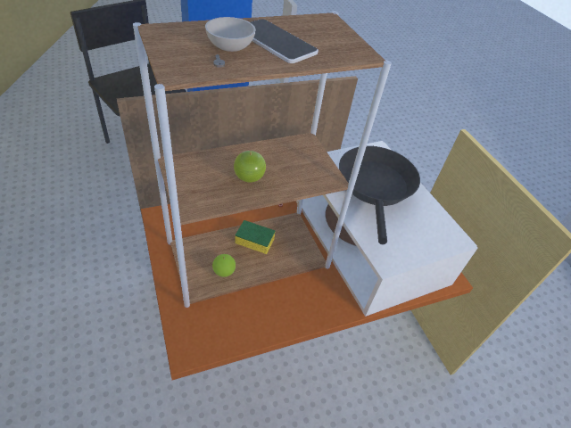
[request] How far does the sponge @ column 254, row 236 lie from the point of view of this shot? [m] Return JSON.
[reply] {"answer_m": 1.25}
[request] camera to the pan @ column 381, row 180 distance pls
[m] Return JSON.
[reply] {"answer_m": 1.27}
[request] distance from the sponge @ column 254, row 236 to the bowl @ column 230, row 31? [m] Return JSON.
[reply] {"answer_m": 0.61}
